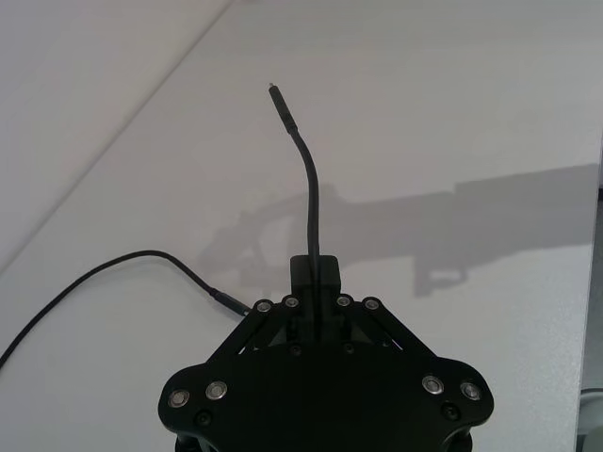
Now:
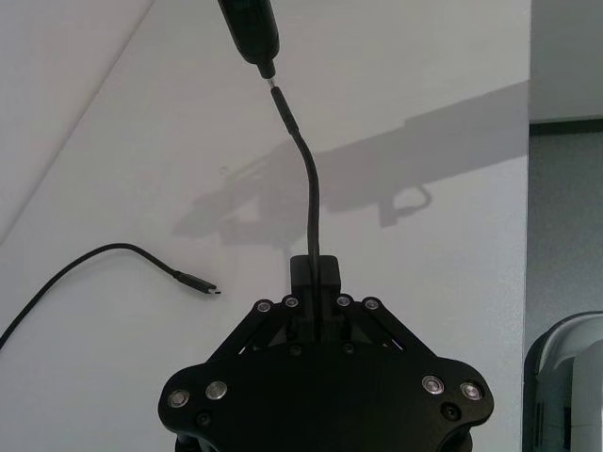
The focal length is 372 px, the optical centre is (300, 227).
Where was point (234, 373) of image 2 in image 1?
on the gripper
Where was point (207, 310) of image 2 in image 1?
hidden
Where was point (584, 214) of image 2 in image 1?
out of view
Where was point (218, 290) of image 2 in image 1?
hidden
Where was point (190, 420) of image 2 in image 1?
on the gripper
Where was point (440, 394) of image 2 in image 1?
on the gripper
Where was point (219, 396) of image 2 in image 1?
on the gripper
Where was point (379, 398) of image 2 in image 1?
on the gripper
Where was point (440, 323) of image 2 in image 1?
hidden
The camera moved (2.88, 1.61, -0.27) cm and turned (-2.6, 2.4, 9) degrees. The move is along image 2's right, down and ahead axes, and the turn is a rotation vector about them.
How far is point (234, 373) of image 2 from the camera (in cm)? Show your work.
Match in image 1: it moves with the camera, so can't triangulate
Depth by eye ≈ 10.3 cm
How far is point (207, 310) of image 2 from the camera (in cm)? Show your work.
Match in image 1: hidden, so can't triangulate
Depth by eye ≈ 25.8 cm
